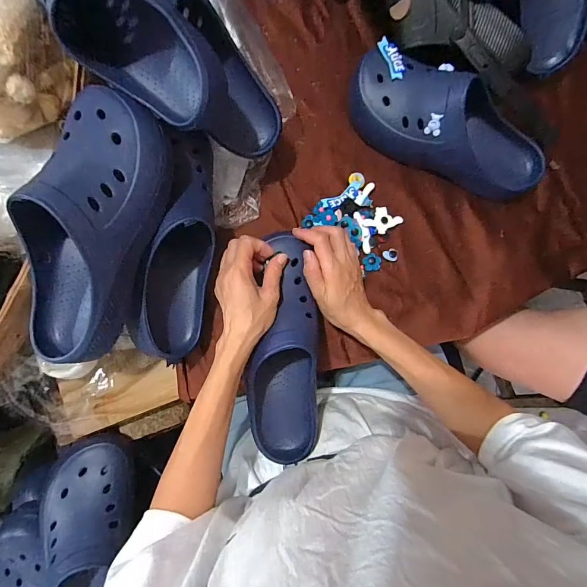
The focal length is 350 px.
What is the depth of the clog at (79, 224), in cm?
35.5
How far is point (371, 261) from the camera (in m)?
0.491
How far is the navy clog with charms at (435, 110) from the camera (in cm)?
47.3
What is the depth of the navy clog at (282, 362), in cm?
43.8
